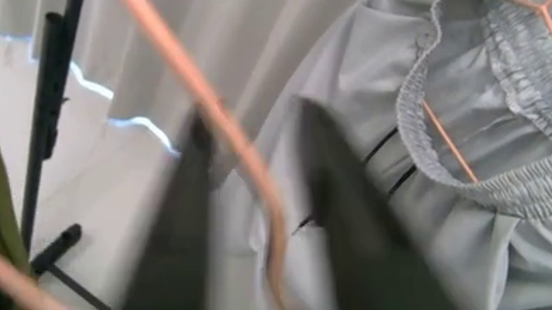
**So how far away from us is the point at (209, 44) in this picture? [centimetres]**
132.1 cm

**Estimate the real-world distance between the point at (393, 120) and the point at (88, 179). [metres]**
1.083 m

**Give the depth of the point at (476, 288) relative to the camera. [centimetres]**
38.4 cm

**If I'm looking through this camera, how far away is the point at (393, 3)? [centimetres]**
57.2 cm

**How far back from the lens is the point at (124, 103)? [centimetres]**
150.2 cm

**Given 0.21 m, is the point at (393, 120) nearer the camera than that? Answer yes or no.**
no

